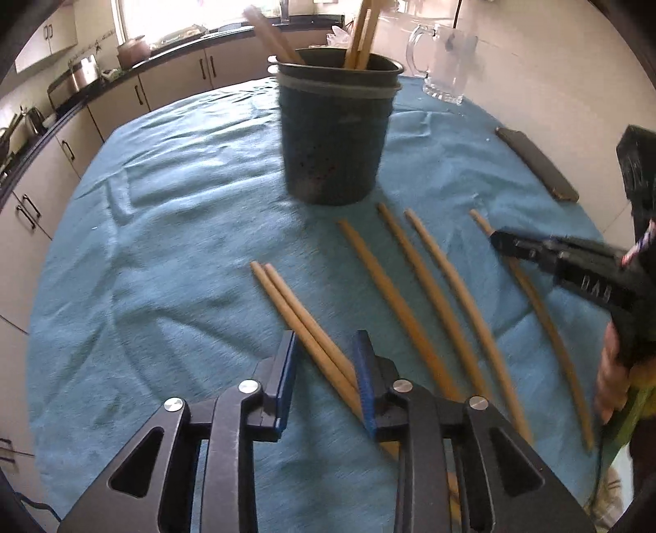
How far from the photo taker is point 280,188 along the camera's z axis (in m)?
0.189

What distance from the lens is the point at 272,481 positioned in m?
0.090

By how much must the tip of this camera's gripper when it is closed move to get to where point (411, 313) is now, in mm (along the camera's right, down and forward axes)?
(48, -13, 5)

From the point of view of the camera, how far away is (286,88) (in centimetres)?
10.9

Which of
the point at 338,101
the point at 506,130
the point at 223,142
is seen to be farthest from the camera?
the point at 506,130

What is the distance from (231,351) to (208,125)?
0.283 meters

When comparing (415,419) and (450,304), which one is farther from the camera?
(450,304)

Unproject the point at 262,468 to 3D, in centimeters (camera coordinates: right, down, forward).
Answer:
(-3.1, 9.6, 9.3)

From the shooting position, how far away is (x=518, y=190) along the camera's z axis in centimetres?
21.3

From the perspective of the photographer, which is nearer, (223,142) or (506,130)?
(223,142)

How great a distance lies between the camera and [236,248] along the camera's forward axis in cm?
15.9

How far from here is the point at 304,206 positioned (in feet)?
0.589

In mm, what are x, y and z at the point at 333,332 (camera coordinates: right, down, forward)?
(4, 32, 133)

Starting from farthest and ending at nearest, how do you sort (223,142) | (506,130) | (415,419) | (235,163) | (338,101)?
(506,130) > (223,142) > (235,163) > (338,101) > (415,419)

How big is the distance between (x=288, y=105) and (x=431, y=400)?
0.510 ft

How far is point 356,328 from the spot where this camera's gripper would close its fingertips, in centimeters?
1.8

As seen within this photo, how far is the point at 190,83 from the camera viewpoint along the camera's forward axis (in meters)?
0.876

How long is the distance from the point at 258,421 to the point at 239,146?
24.4 cm

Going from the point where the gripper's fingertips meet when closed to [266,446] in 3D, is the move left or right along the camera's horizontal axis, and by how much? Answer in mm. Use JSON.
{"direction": "left", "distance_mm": 29}

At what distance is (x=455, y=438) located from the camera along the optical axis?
0.206 feet

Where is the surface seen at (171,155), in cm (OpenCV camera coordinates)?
(-17.4, -13.2, 22.2)

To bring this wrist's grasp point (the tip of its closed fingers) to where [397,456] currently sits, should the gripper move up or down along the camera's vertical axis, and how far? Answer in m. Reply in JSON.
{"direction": "down", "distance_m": 0.056}

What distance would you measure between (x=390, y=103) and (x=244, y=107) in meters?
0.256

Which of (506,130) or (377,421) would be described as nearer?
(377,421)

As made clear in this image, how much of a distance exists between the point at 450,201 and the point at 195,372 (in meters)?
0.225

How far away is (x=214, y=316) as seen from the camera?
5.28 inches

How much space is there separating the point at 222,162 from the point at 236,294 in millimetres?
145
